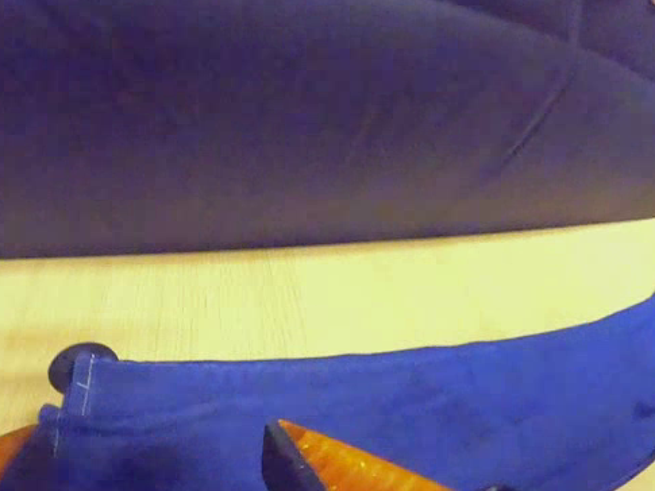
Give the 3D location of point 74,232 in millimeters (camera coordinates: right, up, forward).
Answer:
(-209, 12, 315)

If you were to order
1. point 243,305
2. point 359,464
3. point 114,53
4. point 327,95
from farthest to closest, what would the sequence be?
1. point 243,305
2. point 327,95
3. point 114,53
4. point 359,464

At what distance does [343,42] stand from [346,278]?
0.240 m

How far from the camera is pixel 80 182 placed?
0.872 feet

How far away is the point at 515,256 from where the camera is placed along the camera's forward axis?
480 mm

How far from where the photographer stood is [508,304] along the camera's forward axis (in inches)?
16.28

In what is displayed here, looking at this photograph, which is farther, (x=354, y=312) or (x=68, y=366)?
(x=354, y=312)

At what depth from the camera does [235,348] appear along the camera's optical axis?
0.317 meters

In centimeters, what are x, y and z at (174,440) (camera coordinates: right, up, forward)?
(-8.5, -14.1, 23.4)

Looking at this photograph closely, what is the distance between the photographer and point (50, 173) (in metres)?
0.249

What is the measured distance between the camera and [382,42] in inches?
9.17

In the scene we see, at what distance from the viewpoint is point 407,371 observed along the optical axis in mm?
318

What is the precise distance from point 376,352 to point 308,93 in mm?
222

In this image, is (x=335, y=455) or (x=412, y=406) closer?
(x=335, y=455)

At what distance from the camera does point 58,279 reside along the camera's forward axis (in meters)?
0.329

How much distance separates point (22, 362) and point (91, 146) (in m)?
0.197

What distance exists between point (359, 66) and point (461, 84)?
0.082 metres

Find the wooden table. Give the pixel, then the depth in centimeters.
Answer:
(169,300), 34.1 centimeters
